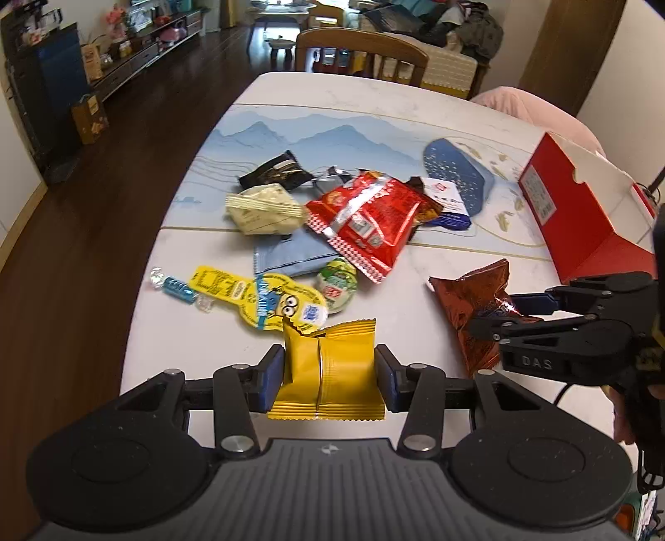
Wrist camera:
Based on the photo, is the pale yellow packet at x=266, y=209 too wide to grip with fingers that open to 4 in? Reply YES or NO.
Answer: NO
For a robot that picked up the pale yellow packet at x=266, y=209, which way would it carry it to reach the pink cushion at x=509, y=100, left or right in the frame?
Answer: right
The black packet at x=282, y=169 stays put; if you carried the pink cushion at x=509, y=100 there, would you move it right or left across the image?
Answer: left
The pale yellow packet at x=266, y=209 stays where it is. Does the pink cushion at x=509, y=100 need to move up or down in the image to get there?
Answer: down
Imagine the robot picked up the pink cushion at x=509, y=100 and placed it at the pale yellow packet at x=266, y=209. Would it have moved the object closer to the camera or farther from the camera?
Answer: closer
